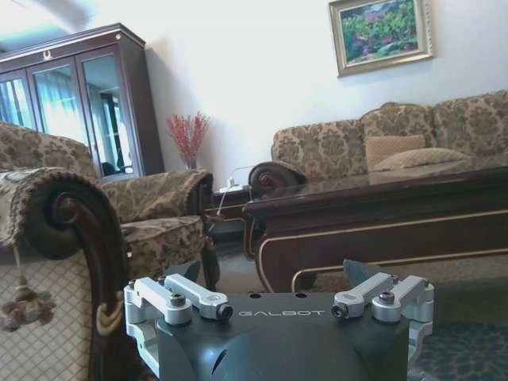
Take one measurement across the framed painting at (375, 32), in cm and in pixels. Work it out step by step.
Real size ≈ 79.1 cm
Opposite edges: (333, 39), (429, 24)
Size in the image = √((429 - 333)² + (39 - 24)²) = 97 px
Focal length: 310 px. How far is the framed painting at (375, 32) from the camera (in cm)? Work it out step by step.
Distance from the camera = focal length · real size / size in the image = 310 · 79.1 / 97 = 252.8 cm
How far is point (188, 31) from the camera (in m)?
3.006
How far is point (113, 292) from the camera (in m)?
0.861
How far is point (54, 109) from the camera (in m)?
2.899
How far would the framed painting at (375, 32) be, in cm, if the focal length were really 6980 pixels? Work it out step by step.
Distance from the camera = focal length · real size / size in the image = 6980 · 79.1 / 97 = 5691.9 cm
